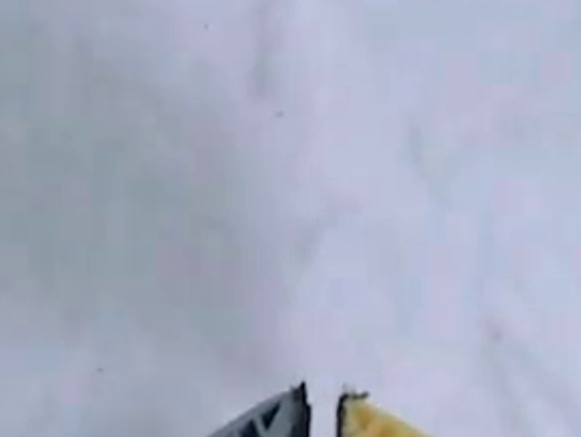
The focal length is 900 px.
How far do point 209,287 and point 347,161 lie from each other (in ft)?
0.100

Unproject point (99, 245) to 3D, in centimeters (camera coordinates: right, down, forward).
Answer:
(-3.1, 0.5, 15.1)

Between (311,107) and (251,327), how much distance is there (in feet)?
0.122

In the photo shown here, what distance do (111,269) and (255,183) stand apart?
2.7 centimetres

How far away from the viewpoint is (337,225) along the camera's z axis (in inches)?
5.78

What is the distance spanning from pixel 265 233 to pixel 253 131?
0.016 metres

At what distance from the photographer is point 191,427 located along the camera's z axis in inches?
5.92

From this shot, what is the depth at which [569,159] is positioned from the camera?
0.143 m

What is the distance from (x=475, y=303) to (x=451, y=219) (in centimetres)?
1.4

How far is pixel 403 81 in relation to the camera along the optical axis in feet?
0.476

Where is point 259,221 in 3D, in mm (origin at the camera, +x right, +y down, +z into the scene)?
(-5, 1, 148)

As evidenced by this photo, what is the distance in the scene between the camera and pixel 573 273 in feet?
0.470

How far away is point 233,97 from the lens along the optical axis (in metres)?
0.148

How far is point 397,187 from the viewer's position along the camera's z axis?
14.6cm

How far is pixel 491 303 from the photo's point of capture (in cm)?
14.5

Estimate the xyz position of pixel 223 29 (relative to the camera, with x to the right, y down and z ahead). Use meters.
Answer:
(-0.010, -0.030, 0.148)

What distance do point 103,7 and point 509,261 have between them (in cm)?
7.6

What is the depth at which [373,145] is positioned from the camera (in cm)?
14.6
